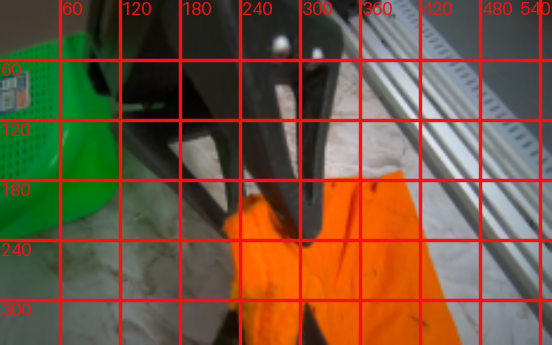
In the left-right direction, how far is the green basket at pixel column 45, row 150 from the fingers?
left 140 mm
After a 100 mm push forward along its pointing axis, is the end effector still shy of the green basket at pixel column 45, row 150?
no
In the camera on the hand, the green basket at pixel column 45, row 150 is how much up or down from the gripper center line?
up 49 mm
